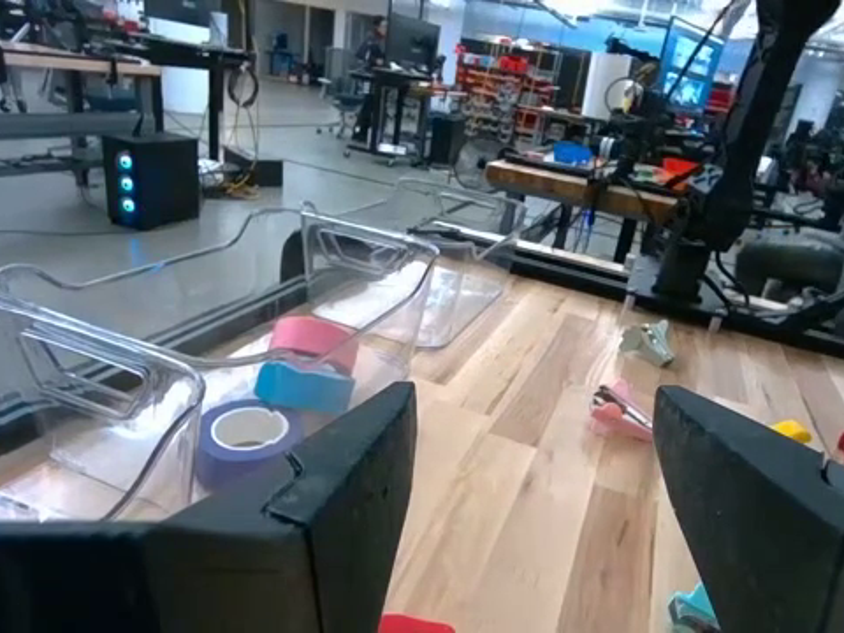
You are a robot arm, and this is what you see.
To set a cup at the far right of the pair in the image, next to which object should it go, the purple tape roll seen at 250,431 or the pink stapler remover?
the pink stapler remover
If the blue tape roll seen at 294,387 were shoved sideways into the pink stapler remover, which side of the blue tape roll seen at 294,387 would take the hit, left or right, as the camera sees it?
right
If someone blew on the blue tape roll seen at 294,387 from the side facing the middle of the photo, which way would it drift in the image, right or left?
left
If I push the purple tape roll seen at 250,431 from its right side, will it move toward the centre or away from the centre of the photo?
away from the centre
